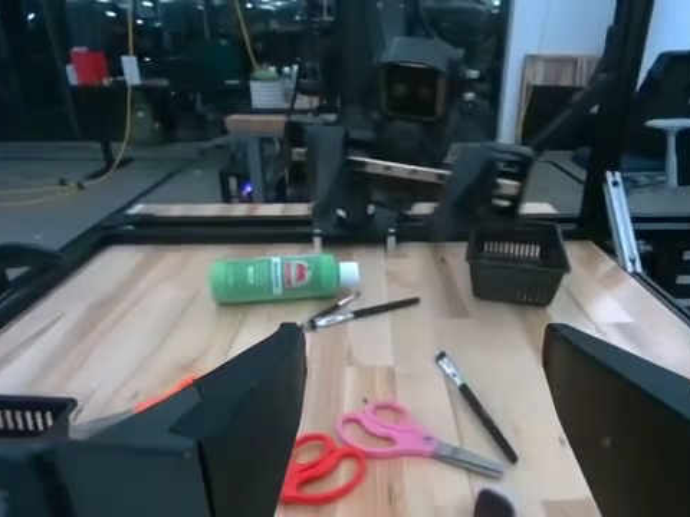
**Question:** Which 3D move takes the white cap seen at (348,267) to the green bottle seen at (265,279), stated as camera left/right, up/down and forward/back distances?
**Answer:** 8.8 cm left, 1.2 cm down and 3.1 cm back

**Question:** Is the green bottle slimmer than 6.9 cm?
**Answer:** Yes

